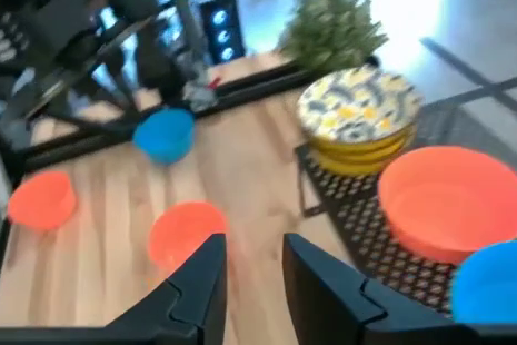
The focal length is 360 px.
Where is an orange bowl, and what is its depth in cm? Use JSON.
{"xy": [454, 194], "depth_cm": 36.7}
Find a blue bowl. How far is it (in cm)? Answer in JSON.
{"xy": [165, 132], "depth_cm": 72.4}
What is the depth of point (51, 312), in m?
0.535
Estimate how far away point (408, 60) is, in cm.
219.1
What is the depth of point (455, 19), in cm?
239.1
